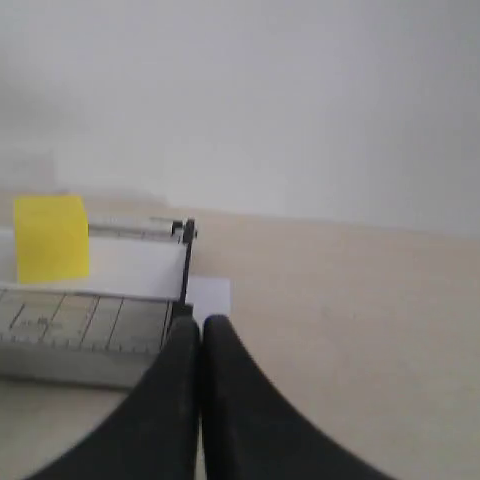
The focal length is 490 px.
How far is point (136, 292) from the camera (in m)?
0.443
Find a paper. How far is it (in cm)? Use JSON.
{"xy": [50, 222], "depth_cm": 42.8}
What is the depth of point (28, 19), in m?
0.608
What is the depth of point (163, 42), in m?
0.606
